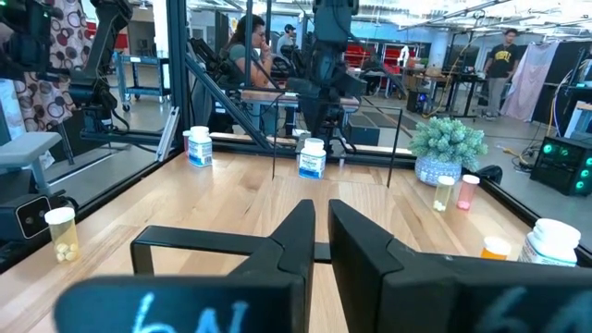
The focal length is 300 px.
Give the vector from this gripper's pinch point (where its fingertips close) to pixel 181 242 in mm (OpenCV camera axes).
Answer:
(-52, 10, 1)

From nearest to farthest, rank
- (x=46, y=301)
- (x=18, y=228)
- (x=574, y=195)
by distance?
(x=46, y=301)
(x=18, y=228)
(x=574, y=195)

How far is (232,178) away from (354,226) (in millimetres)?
566

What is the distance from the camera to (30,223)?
1.197 feet

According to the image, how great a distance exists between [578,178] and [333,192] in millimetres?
3708

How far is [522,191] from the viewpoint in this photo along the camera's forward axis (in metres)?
2.978

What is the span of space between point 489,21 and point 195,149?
15.556 ft

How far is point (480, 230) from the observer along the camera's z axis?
489mm

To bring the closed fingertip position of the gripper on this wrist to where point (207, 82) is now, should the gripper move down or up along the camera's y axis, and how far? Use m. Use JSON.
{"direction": "up", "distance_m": 0.226}

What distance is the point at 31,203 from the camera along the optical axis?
367 millimetres

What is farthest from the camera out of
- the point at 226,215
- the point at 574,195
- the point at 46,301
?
the point at 574,195

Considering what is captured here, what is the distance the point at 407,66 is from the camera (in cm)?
419.7

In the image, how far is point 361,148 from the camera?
85.5 centimetres

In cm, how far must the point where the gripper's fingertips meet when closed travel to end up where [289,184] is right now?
39.4

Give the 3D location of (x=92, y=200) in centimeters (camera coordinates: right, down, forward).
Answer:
(-33.3, 5.9, 49.0)

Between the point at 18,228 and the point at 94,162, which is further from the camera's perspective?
the point at 94,162

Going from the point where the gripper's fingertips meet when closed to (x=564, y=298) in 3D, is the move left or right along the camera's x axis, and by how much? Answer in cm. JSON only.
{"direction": "right", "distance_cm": 2.1}

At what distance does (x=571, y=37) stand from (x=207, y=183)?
5231 millimetres

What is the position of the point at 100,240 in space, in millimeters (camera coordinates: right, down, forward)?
(-259, 101, 397)

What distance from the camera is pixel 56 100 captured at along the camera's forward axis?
2.199 meters

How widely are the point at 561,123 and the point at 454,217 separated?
14.459ft

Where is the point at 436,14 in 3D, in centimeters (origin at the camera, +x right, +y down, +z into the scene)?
(192.4, -203.0, 400.5)

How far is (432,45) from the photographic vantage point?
13.556 ft

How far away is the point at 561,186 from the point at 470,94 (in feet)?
5.432

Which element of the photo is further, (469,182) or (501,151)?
(501,151)

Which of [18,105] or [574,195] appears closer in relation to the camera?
[18,105]

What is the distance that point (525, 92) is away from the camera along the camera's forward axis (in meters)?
4.067
